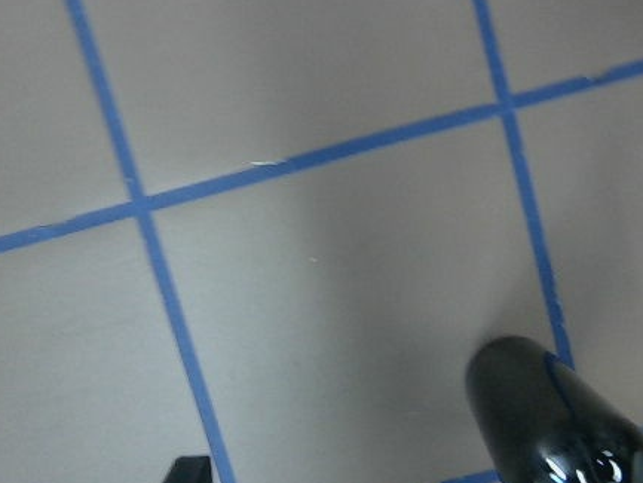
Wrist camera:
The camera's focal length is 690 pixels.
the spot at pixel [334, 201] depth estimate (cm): 43.8
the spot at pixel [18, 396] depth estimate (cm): 46.2
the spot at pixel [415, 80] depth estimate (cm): 42.5
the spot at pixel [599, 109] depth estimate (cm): 42.6
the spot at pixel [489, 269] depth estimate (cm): 44.4
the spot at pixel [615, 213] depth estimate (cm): 43.7
